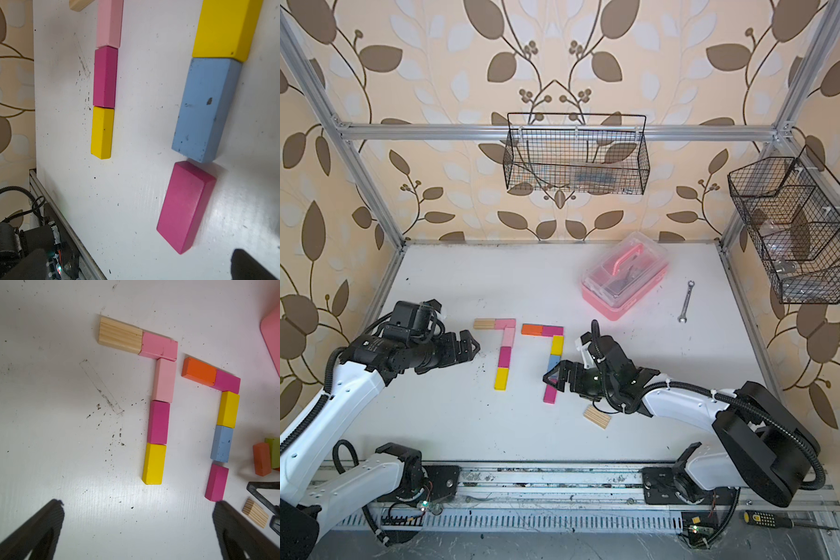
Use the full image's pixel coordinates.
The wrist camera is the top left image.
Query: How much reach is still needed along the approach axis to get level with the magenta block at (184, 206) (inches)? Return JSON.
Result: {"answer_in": 1.7}
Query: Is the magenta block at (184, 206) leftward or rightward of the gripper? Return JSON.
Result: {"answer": "right"}
